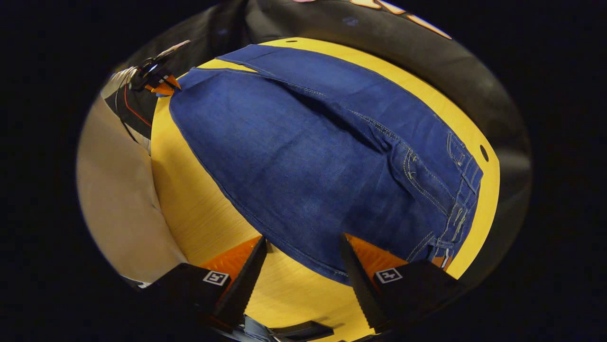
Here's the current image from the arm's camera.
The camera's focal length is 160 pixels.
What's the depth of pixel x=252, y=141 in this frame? Its depth is about 17.9 centimeters.
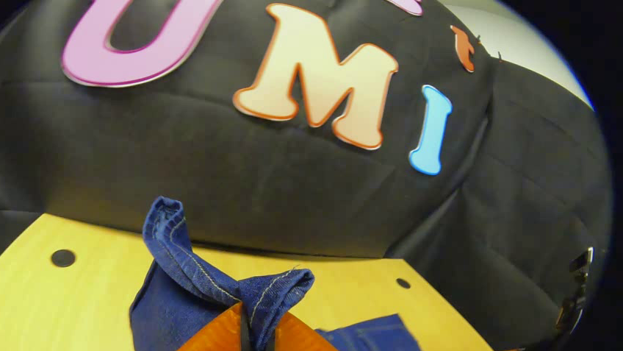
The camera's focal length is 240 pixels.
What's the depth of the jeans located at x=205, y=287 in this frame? Its depth is about 12.1 centimeters.
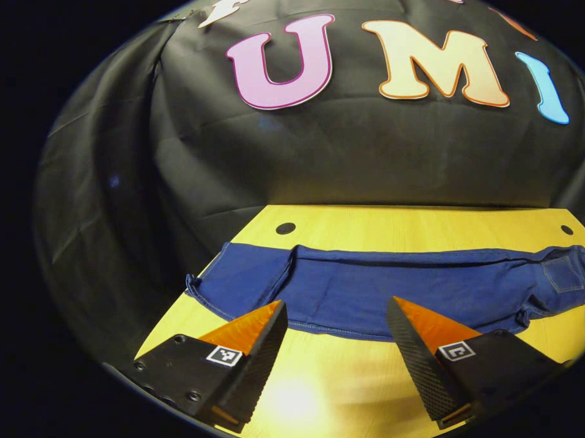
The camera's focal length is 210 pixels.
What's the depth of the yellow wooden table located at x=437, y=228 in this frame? Its depth is about 39.4 centimeters.
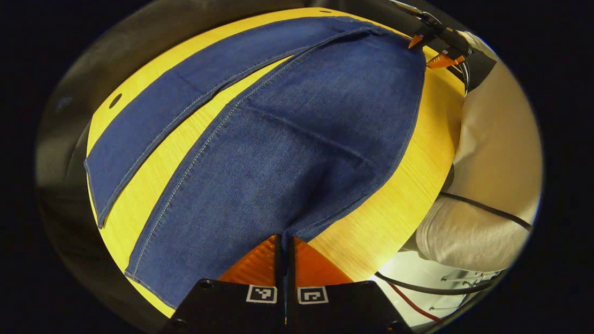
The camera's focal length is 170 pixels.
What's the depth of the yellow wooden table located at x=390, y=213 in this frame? Its depth is about 14.7 centimeters.
